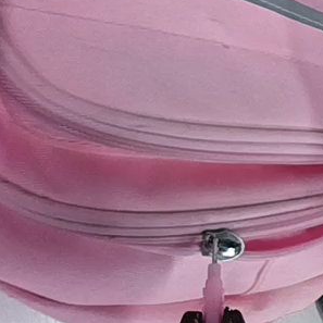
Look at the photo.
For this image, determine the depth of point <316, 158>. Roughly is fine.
0.13m
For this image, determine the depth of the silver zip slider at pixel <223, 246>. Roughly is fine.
0.11m
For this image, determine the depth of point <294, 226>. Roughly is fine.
0.13m
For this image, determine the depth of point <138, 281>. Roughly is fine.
0.11m
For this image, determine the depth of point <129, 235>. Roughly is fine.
0.10m
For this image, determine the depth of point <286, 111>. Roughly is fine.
0.12m
